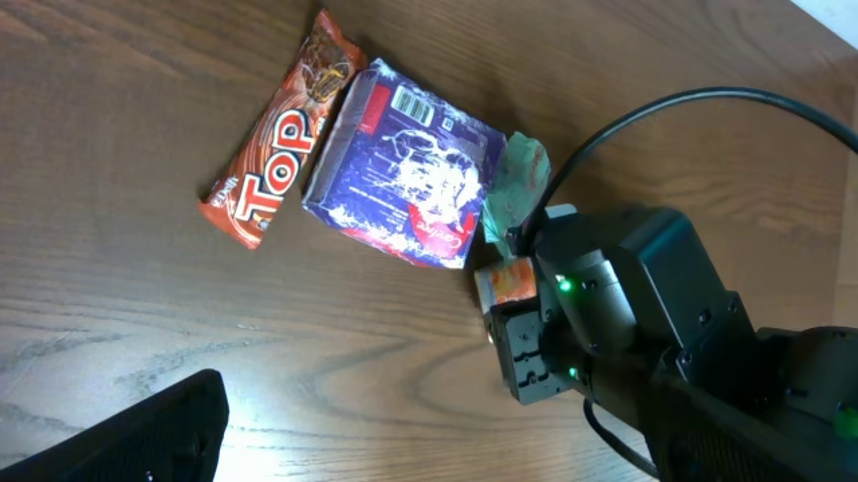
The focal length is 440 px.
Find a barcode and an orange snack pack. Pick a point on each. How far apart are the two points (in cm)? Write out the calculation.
Barcode: at (409, 105), depth ≈ 31.7 cm
Orange snack pack: at (239, 206), depth ≈ 30.2 cm
Gap in the image plane ≈ 14.0 cm
Depth gap = 31.7 - 30.2 = 1.5 cm
Straight-line distance = √(gap in the image plane² + depth gap²) = √(14.0² + 1.5²) = 14.1 cm
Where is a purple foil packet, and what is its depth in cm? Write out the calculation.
Pixel: (406, 166)
Opposite edges: (332, 133), (483, 201)
Apparent size = √((483 - 332)² + (201 - 133)²) = 166 px
Real size ≈ 12.7 cm
Distance = focal length · real size / apparent size = 440 · 12.7 / 166 = 33.7 cm
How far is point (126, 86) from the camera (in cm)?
28.8
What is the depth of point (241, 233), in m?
0.311
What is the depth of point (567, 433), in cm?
48.5
